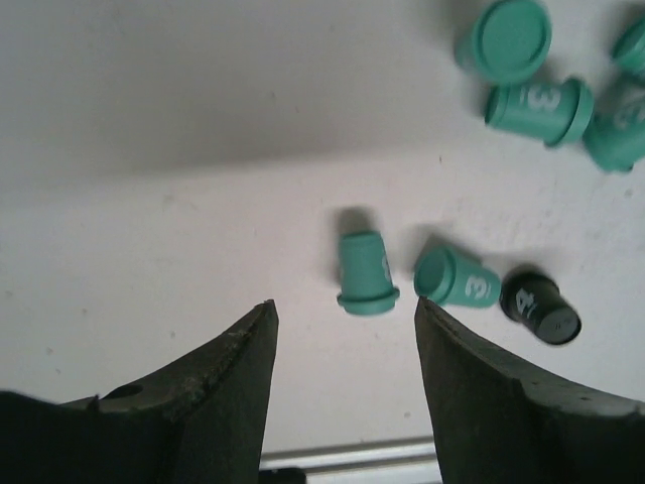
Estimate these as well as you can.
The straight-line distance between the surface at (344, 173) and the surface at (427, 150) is 50 millimeters.
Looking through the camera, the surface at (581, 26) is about 209 millimeters away.
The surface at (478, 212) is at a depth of 239 millimeters.
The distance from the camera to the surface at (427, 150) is 226 millimeters.
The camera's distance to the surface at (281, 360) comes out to 266 millimeters.
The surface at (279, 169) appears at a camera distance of 225 millimeters.
